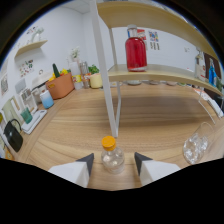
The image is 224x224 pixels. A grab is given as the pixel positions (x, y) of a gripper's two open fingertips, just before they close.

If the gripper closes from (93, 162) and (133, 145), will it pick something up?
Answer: Yes

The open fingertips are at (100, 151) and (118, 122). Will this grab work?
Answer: No

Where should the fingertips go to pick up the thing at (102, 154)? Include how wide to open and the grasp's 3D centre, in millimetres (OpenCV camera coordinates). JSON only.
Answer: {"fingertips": [[97, 154], [126, 155]], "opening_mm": 45, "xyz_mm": [-1, 63, 119]}

